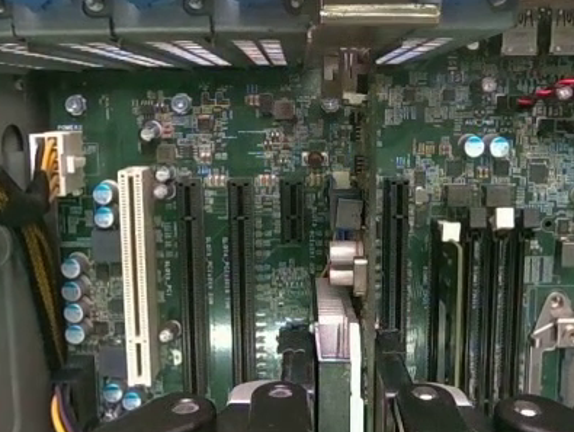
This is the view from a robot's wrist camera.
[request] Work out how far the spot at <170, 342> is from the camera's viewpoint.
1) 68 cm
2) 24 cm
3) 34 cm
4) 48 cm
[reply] 2
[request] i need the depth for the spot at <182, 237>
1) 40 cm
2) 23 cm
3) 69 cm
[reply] 2
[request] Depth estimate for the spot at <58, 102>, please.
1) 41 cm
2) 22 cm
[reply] 2
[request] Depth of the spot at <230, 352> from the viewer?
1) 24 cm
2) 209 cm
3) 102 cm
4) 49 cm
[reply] 1
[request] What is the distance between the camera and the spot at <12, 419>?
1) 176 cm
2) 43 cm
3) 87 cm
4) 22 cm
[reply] 4
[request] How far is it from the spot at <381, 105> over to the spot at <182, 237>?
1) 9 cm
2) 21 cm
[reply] 1
